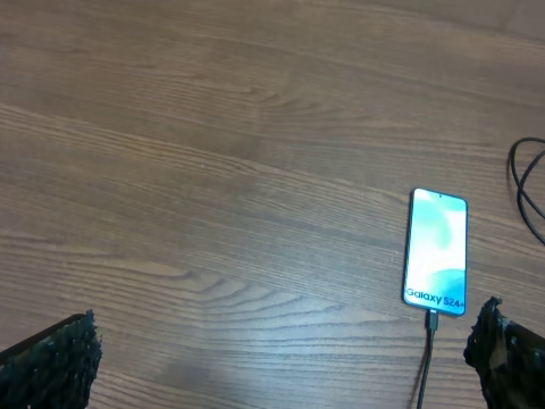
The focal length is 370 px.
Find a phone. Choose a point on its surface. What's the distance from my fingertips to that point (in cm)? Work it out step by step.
Where the fingertips would meet: at (270, 335), depth ~ 9.5 cm
Phone: at (436, 251), depth ~ 46.2 cm
Ahead = object depth - fingertip depth = 46.2 - 9.5 = 36.7 cm
Right of the fingertips ~ 20.4 cm
Down from the fingertips ~ 2.5 cm
Straight-line distance = sqrt(ahead**2 + right**2 + down**2) = sqrt(36.7**2 + 20.4**2 + 2.5**2) = 42.1 cm
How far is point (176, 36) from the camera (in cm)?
57.4
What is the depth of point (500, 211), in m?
0.50
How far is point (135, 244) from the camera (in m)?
0.43
